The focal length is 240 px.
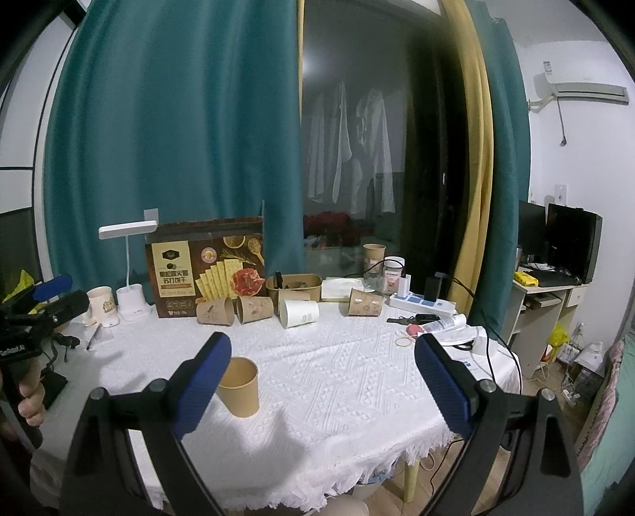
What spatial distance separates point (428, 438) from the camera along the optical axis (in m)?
0.289

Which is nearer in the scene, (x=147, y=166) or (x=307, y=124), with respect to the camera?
(x=147, y=166)

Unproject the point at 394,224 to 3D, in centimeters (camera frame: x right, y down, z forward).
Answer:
(44.0, -24.9, 139.8)

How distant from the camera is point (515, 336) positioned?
117.1cm

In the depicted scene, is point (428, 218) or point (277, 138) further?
point (428, 218)

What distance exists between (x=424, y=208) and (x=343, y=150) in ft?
1.694

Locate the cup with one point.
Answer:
(239, 387)

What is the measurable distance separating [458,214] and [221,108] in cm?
106.5

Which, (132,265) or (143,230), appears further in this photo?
(132,265)

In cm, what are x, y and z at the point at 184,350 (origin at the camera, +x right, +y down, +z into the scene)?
(-30.5, 18.9, 46.0)

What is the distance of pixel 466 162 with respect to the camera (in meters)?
0.903

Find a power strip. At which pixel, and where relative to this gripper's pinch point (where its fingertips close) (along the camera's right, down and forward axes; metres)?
(421,304), offset (0.277, 0.070, 0.501)

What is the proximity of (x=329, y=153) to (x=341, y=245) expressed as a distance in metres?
0.460

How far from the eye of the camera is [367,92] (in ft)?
3.401

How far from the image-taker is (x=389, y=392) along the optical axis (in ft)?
1.202

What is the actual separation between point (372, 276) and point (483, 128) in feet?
2.612

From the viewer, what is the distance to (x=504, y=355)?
0.407m

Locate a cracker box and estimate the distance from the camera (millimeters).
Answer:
(206, 266), 583 millimeters

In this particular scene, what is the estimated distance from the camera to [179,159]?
0.569 metres

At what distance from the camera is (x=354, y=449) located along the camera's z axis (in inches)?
10.35
